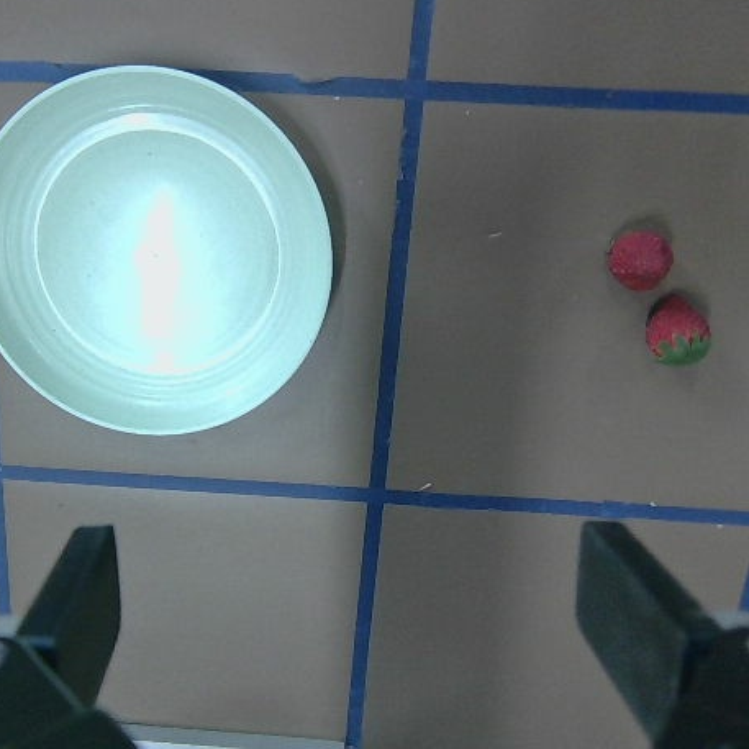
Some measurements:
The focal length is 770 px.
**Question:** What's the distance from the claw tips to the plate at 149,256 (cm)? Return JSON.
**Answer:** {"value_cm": 30.1}

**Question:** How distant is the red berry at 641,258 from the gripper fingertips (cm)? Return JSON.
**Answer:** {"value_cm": 30.6}

